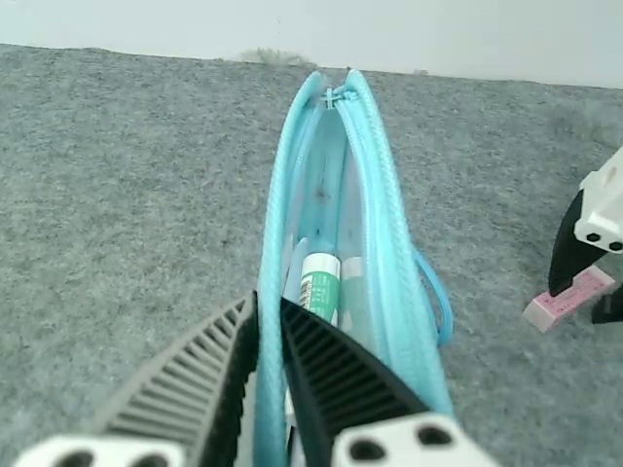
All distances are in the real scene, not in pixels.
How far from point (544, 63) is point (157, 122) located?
1.628 ft

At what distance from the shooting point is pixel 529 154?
48.2 centimetres

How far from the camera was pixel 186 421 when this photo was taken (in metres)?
0.08

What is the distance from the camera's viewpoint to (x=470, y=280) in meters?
0.36

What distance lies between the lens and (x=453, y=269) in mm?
371

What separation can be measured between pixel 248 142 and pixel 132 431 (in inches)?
15.79

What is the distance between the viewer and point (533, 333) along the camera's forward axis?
33.8 cm

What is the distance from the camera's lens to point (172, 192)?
0.40m

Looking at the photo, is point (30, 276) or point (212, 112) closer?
point (30, 276)

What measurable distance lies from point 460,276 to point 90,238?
307mm

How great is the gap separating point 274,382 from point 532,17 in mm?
593

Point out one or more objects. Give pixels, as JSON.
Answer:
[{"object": "turquoise see-through pouch", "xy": [375, 195]}, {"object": "white-and-green tube", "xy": [320, 282]}]

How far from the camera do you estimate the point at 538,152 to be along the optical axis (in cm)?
48.6

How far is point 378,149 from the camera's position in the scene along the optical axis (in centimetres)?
15.6

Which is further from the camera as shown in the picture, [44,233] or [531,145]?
[531,145]

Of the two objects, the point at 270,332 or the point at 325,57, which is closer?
the point at 270,332

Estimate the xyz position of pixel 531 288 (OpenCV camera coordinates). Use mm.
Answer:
(185, 38, 366)

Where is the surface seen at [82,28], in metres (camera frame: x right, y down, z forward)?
(-0.285, -0.268, 0.554)
